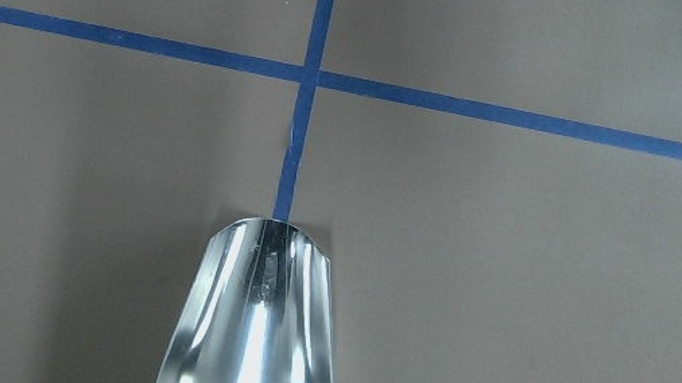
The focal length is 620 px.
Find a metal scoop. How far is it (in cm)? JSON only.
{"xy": [245, 345], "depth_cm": 35.1}
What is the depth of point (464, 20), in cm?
38.0
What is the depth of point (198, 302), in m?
0.357
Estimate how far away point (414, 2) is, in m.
0.380
